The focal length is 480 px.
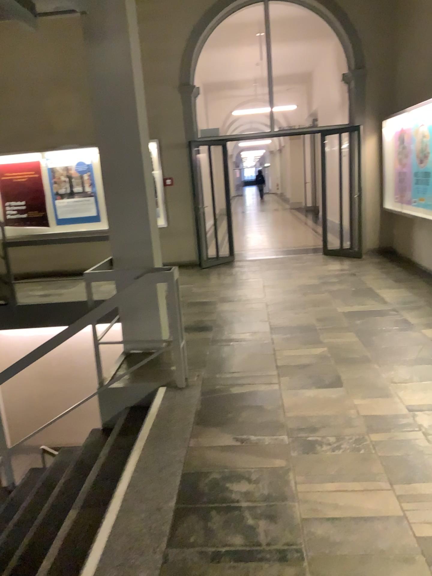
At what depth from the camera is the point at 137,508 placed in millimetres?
2271

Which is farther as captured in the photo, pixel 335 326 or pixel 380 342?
pixel 335 326

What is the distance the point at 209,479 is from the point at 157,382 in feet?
4.49

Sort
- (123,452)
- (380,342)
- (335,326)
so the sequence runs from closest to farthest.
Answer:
(123,452) < (380,342) < (335,326)

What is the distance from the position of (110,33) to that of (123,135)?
78 centimetres

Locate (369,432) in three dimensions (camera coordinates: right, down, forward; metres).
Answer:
(0.89, 0.87, 2.77)

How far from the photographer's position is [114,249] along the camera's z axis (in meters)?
4.21

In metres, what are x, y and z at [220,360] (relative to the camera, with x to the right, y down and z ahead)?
(0.05, 0.66, 4.06)

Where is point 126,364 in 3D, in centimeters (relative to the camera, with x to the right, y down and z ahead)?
(-75, 70, 404)

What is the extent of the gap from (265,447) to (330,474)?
42 cm

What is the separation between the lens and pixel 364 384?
338 centimetres

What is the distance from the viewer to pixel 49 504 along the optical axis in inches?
116

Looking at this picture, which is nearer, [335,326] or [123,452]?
[123,452]

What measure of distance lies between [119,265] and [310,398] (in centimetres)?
200

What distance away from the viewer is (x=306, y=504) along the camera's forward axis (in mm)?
2211

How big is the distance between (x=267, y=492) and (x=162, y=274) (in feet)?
6.09

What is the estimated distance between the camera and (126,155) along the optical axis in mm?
4043

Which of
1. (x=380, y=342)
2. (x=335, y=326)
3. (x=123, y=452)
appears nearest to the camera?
(x=123, y=452)

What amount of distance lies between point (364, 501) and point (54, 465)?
2.33 m

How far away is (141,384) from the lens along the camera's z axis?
3756 mm

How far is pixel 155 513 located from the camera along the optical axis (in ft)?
7.32

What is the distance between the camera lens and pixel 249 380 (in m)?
3.62
